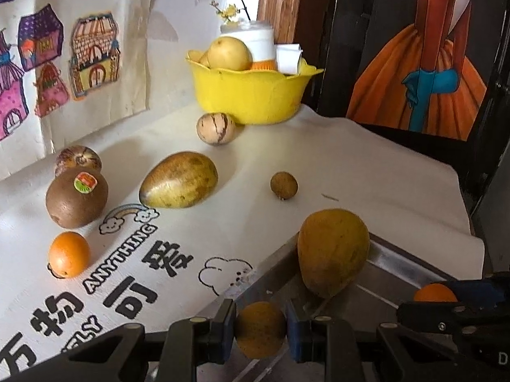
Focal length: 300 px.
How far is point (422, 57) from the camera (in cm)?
69.1
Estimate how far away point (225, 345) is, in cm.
10.8
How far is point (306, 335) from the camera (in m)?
0.10
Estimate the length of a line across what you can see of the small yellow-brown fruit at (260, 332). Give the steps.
Real span ≈ 2.8 cm
Edges: (260, 301), (260, 359)
Apparent span = 359 − 301 = 58 px
